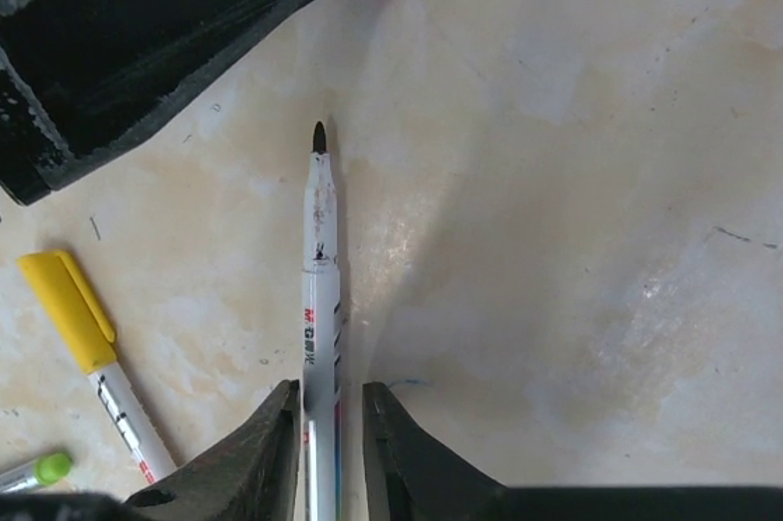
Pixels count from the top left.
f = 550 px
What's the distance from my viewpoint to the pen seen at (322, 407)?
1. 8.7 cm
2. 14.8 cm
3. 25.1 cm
2.
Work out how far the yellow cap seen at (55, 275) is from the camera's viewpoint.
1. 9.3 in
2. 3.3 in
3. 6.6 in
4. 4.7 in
3.
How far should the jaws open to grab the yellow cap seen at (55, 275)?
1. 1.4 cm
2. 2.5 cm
1.
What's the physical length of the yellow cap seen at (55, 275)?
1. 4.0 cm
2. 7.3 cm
1.
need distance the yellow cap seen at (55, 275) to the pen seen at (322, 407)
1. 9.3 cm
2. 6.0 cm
1.
